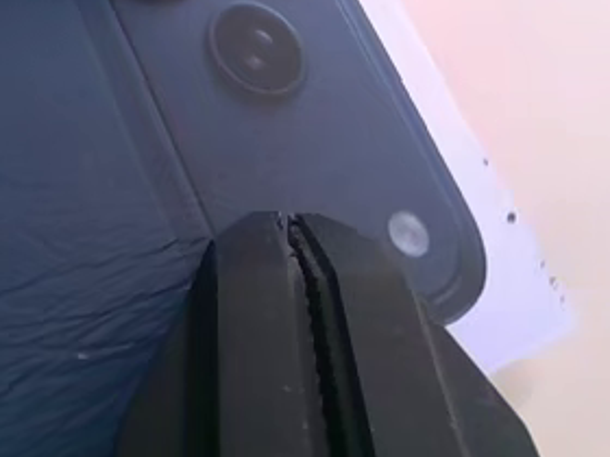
Going by depth from the camera, is pixel (547,325) the nearer one relative to pixel (349,344)? Yes or no?
No.
Please tell me whether pixel (517,270) or pixel (20,109) is farther from the camera.
pixel (517,270)
Report the depth value at pixel (478,238). Give it in meters.
0.132
Please report the distance between the lens and pixel (105,357). Give it in meters.
0.090
